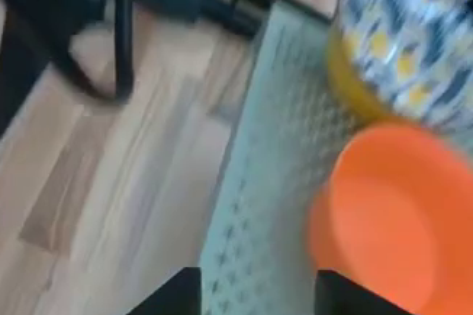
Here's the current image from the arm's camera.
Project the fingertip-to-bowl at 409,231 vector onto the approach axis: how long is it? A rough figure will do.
approx. 166 millimeters
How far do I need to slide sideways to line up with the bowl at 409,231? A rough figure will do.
right: 108 millimeters
